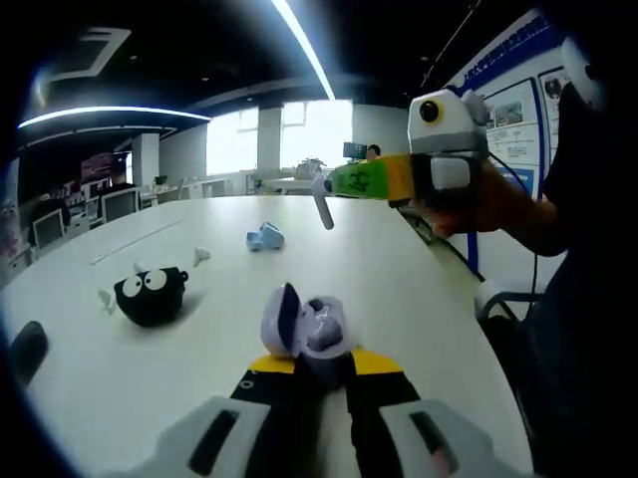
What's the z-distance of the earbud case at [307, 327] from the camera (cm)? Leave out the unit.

10

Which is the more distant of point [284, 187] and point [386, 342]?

point [284, 187]

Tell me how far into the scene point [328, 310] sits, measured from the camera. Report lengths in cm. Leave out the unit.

11

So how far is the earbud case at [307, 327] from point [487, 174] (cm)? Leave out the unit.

20

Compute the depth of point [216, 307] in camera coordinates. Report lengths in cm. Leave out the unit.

16

